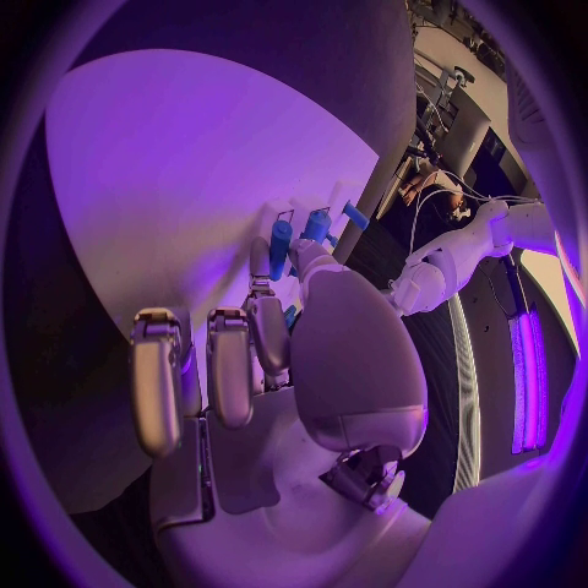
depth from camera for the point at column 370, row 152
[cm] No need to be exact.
about 21 centimeters
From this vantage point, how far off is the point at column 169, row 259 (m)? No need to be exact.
about 0.08 meters
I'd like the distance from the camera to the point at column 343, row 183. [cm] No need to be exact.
about 19 centimeters
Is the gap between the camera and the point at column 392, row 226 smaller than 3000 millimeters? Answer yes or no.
yes
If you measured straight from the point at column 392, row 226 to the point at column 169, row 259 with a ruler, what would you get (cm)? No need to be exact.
about 277 centimeters
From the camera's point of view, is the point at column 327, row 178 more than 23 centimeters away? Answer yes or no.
no
